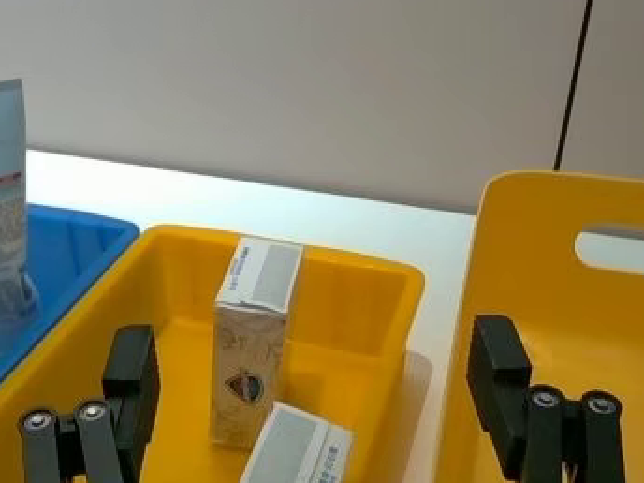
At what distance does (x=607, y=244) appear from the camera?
22.58 inches

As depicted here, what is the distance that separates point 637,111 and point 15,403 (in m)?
0.434

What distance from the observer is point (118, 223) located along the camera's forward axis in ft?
1.486

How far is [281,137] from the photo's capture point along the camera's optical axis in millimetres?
606

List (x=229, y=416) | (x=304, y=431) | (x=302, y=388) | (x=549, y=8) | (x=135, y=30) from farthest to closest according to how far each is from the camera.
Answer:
(x=135, y=30) > (x=549, y=8) > (x=302, y=388) > (x=229, y=416) > (x=304, y=431)

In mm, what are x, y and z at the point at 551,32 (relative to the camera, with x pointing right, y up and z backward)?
(153, 140, -502)

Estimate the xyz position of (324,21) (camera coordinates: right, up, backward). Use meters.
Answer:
(0.002, 0.161, -0.542)

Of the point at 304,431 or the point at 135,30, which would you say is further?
the point at 135,30

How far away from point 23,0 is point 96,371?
1.199 ft

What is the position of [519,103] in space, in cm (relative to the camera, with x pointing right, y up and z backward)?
(14.1, 9.8, -53.5)

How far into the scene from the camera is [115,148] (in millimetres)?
661

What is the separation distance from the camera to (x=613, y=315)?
0.458 meters

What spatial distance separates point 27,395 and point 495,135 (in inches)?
14.74

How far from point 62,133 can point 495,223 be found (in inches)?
16.72

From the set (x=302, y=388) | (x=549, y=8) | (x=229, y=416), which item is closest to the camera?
(x=229, y=416)

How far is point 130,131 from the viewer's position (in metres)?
0.646

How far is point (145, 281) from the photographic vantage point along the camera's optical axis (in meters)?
0.437

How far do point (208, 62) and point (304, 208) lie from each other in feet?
0.459

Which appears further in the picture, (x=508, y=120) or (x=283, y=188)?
(x=283, y=188)

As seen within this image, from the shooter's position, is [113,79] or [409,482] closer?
[409,482]

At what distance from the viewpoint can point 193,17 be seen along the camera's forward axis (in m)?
0.571

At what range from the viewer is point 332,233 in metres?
0.575

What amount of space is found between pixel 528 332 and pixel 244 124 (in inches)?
11.21
